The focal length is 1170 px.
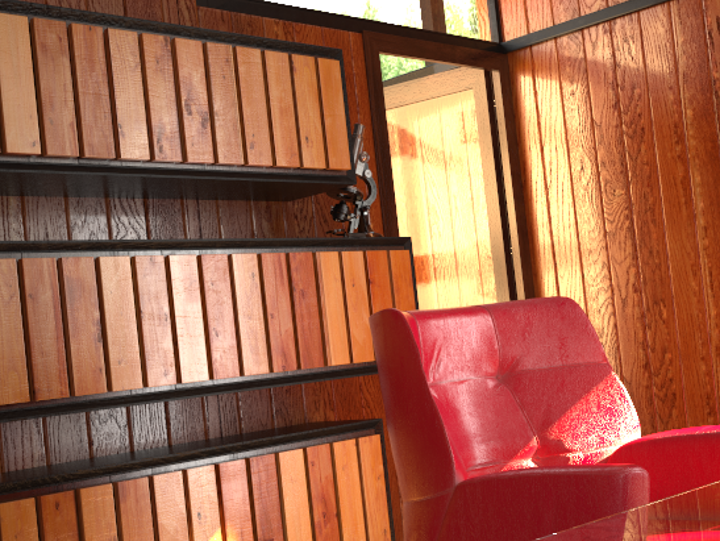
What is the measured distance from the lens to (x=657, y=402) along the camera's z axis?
3.92m

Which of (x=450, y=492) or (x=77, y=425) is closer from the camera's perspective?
(x=450, y=492)

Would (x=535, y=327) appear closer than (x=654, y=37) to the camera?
Yes

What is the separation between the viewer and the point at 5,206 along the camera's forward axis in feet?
9.58

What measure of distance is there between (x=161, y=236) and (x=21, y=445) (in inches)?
26.9

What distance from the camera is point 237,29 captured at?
3493mm

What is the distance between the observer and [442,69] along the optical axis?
4570 millimetres

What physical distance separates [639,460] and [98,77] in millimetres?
1505

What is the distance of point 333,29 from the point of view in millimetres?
3763

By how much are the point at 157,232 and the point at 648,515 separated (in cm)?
203

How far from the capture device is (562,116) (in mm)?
4186

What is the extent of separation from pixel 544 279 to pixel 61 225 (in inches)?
75.0

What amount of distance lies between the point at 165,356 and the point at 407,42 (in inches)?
65.3

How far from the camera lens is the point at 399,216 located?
15.1 feet

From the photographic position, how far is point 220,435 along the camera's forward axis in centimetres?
326

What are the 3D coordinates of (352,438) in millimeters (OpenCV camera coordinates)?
(-21, 459, 3176)

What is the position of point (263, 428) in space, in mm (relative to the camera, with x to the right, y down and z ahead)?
(-275, 455, 3370)

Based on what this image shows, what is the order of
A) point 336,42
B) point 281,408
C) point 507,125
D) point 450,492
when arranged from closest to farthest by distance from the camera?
point 450,492
point 281,408
point 336,42
point 507,125

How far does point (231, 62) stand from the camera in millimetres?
3047

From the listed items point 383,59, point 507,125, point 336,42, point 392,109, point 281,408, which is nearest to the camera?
point 281,408

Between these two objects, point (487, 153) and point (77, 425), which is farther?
point (487, 153)

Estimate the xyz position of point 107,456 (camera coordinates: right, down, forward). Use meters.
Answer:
(-0.64, 0.47, 2.99)

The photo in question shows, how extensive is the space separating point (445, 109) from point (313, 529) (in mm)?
1980
